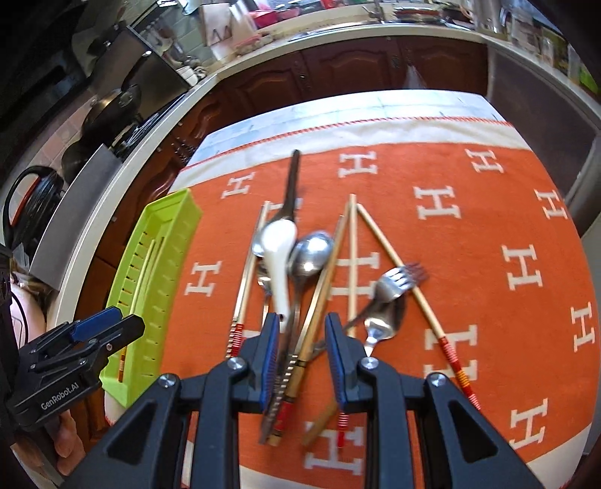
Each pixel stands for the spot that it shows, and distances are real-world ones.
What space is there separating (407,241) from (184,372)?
10.42 inches

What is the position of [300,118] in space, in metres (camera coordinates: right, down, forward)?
(-0.002, -0.264, 0.375)

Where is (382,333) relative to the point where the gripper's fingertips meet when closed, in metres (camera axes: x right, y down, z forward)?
(0.061, 0.020, 0.032)

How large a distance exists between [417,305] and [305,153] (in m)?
0.248

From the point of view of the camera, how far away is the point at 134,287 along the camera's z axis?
288 mm

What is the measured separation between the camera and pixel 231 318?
218 mm

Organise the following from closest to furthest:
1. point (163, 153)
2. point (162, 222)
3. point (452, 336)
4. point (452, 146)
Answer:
point (452, 336)
point (452, 146)
point (162, 222)
point (163, 153)

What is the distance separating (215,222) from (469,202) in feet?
1.029

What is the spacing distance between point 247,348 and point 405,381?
6.6 centimetres

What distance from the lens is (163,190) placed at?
52.7cm

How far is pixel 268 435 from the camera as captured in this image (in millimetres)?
141

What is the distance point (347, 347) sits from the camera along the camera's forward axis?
0.295 feet

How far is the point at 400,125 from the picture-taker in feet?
0.904

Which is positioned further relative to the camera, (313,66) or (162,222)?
(313,66)

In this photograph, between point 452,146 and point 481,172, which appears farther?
point 452,146

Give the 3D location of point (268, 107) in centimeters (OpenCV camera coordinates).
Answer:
(-14.1, -64.2, 81.4)

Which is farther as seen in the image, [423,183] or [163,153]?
[163,153]

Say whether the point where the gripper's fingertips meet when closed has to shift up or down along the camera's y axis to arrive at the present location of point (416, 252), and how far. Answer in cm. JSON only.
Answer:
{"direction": "up", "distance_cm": 4.2}

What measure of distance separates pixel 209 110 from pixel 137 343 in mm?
820

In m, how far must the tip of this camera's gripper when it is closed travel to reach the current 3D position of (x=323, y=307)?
0.062

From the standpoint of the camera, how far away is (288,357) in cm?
17.6

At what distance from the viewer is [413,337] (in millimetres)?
156

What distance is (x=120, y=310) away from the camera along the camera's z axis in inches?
6.73

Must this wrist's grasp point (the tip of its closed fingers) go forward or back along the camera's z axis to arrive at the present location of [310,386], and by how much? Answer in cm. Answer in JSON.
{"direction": "forward", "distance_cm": 3.6}

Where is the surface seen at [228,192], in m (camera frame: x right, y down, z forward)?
(-0.109, -0.100, 0.321)

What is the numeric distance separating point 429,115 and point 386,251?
27.2 centimetres

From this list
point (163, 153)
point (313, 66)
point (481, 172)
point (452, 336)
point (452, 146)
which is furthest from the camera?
point (313, 66)
